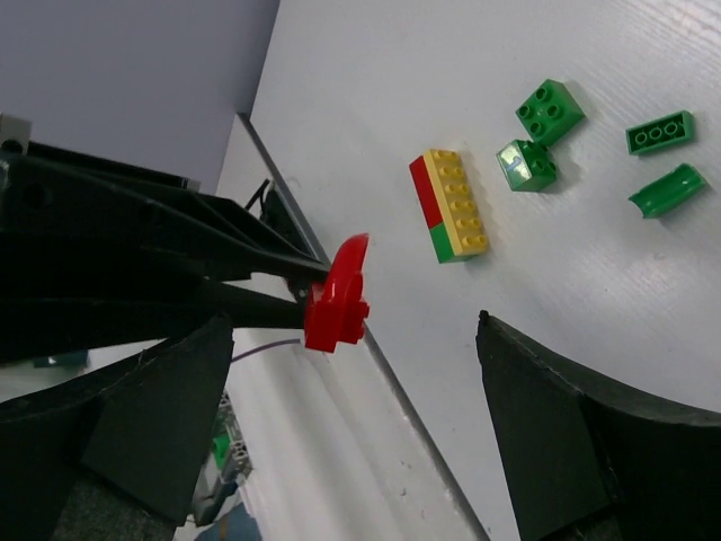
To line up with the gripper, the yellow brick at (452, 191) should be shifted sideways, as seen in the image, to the left.
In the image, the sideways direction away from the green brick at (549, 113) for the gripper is left.
